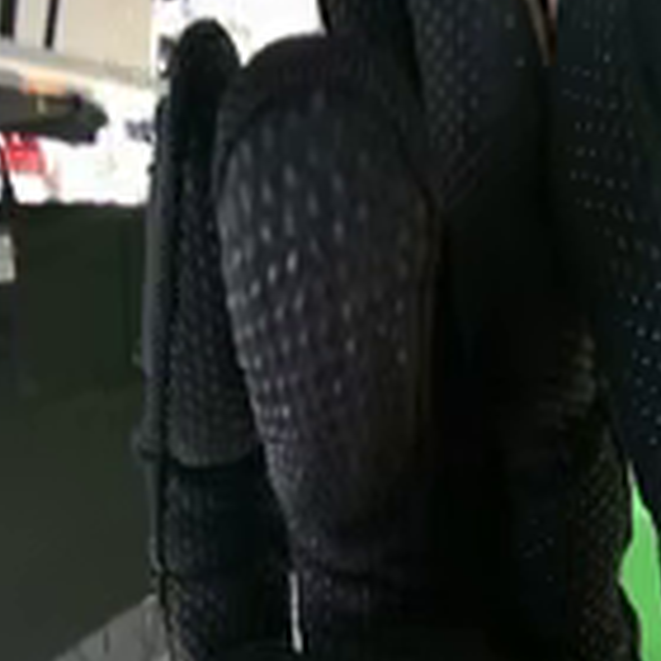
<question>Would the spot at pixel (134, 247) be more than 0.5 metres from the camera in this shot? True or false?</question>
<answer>true</answer>
